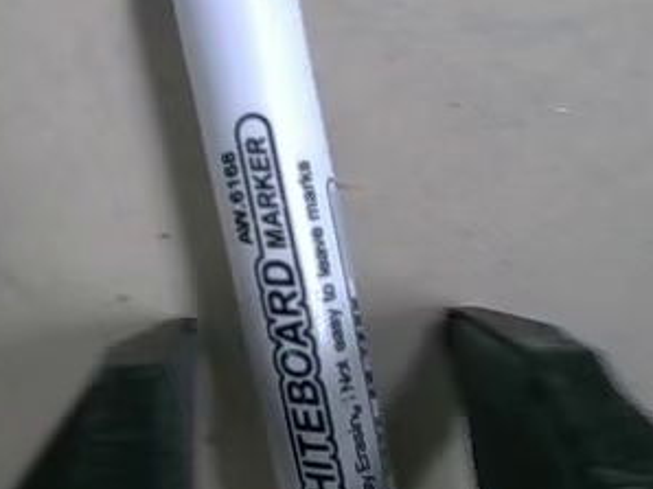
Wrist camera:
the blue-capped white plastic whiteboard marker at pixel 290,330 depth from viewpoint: 103 millimeters.
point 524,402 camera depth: 87 millimeters.
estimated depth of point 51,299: 106 millimeters.
